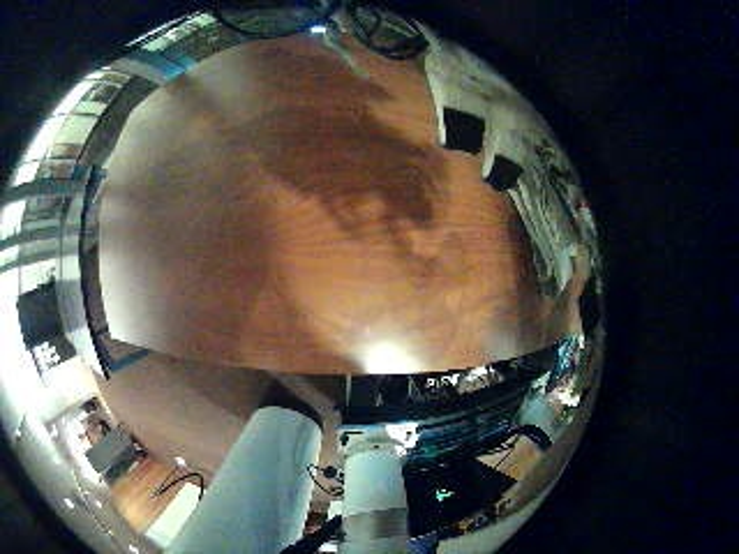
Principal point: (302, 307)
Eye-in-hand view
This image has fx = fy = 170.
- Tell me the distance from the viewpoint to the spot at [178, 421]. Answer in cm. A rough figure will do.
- The depth is 149 centimeters.
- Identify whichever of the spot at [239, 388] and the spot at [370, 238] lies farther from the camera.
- I think the spot at [239, 388].
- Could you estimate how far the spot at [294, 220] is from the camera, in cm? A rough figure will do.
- I'd say 13 centimeters.
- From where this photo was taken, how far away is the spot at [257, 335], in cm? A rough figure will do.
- Close to 16 centimeters.
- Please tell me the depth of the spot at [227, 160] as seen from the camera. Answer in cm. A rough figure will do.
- 13 centimeters from the camera.
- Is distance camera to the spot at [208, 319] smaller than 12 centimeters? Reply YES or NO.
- NO
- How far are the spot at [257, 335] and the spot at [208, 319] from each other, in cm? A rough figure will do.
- roughly 6 centimeters
